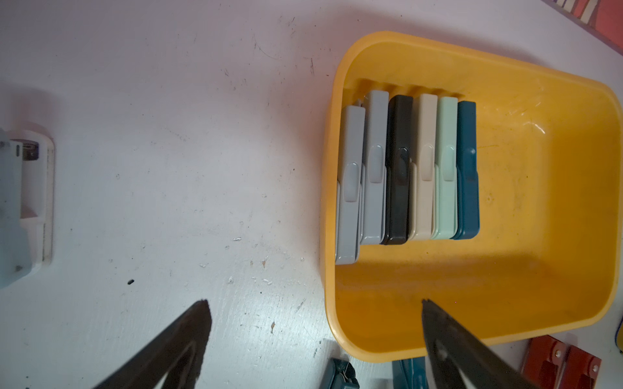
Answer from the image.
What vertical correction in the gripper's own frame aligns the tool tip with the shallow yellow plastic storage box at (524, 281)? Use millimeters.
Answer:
It's 143 mm down in the gripper's frame.
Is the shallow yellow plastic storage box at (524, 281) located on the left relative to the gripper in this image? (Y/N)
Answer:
N
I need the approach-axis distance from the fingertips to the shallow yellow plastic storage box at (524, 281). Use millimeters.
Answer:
Close to 143 mm.
